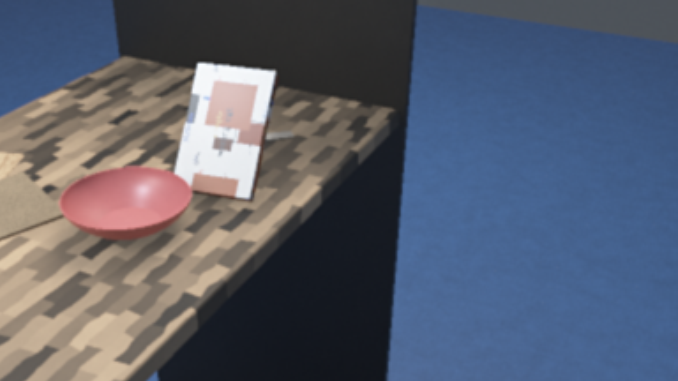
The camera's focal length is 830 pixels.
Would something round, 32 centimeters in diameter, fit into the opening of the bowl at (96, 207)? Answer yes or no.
No
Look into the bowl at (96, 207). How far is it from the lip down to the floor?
4 centimeters
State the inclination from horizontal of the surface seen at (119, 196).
35 deg
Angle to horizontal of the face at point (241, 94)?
49 deg
